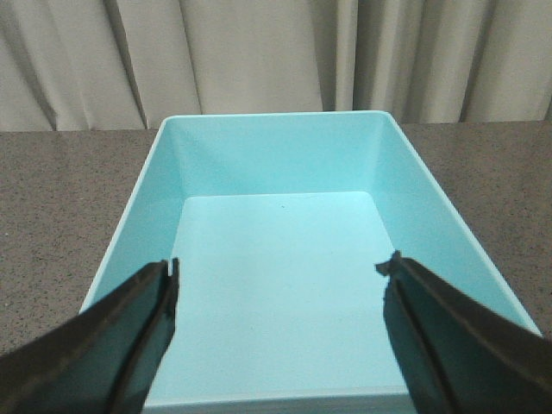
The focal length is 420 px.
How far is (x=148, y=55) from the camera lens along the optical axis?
58.4cm

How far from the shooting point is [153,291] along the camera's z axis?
3.88 inches

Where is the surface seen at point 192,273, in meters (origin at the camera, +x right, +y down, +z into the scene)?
(-0.078, 0.080, 0.394)

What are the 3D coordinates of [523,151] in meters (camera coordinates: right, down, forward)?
(0.342, -0.051, 0.592)

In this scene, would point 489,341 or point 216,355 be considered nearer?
point 489,341

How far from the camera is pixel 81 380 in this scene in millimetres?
69

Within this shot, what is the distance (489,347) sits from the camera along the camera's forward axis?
0.070 m

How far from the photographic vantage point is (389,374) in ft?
1.008

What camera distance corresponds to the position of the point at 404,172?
1.287 ft

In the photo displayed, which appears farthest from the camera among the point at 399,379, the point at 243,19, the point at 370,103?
the point at 370,103

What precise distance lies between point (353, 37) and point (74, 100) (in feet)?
1.379

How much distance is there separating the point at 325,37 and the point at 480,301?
0.459 metres

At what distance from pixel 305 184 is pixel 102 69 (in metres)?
0.339

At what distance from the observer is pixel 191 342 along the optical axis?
1.087 feet

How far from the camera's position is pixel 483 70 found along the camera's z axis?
66.5 centimetres

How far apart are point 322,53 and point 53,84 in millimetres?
394

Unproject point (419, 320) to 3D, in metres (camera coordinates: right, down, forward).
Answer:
(0.032, 0.030, 0.095)

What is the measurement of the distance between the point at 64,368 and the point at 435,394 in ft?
0.226

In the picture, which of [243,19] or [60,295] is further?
[243,19]

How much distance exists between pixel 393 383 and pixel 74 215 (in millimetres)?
372

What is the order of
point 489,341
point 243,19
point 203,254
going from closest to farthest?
1. point 489,341
2. point 203,254
3. point 243,19

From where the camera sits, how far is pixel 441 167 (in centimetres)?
55.8

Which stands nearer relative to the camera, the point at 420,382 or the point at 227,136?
the point at 420,382
